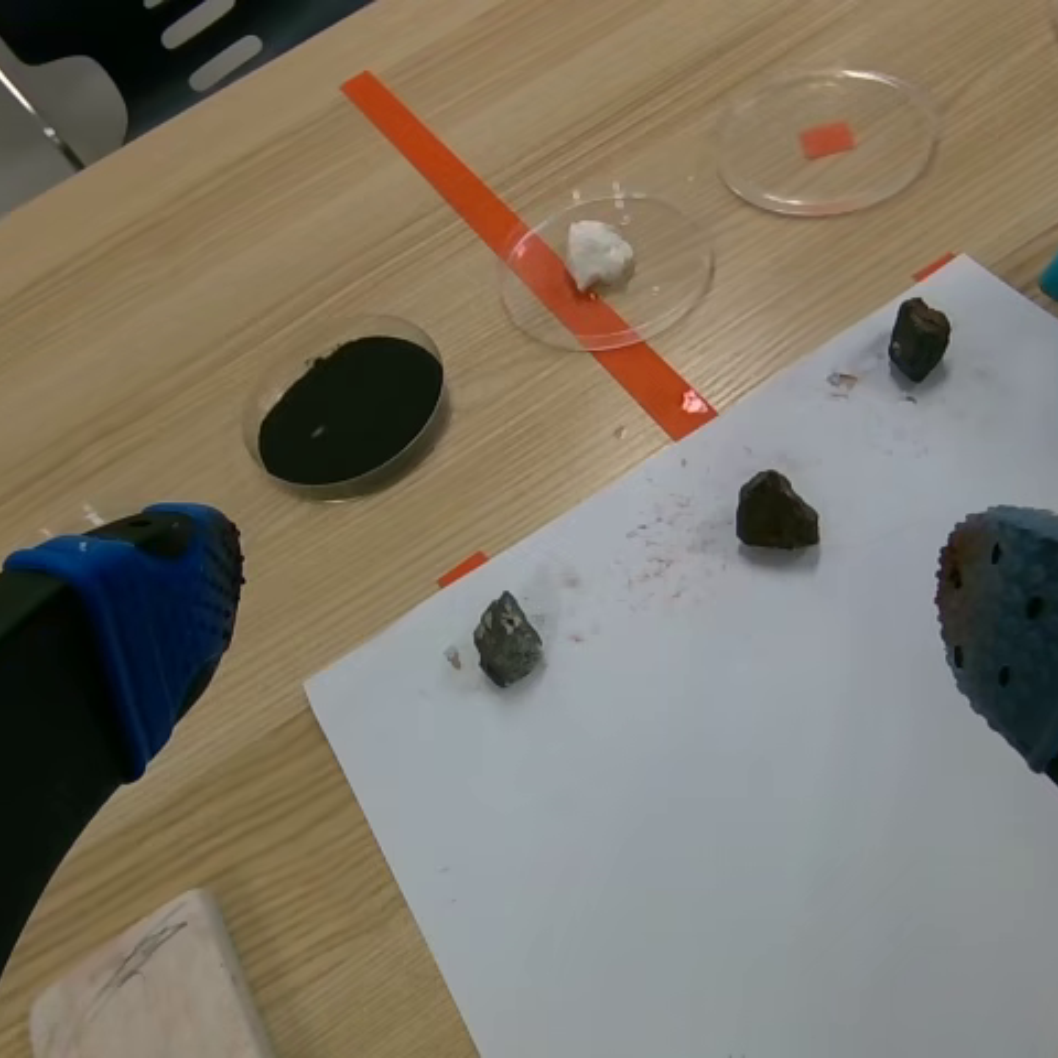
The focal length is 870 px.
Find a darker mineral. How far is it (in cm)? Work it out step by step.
Position in the image: (772, 519)
Opposite edges: (737, 510), (814, 510)
Size in pixels = 814 - 737 = 77 px
Real size ≈ 2.4 cm
Depth = focal length × real size / size in pixels = 870 × 2.4 / 77 = 27.1 cm
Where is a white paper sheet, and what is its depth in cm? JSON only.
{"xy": [737, 832], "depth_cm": 25.0}
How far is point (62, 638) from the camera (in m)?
0.081
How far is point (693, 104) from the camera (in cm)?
41.4
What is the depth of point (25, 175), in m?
1.031
